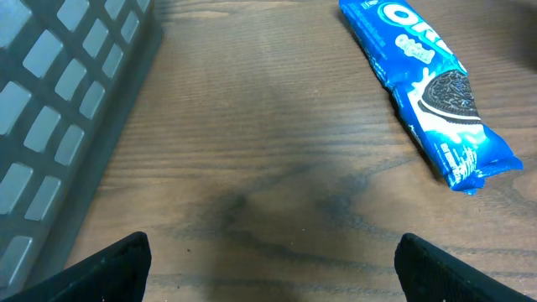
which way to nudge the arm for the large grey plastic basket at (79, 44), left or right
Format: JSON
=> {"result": "left"}
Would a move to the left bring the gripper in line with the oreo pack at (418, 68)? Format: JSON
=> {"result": false}
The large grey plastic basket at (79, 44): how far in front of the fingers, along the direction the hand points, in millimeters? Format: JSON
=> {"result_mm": 110}
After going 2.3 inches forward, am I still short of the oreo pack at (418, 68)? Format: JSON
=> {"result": true}
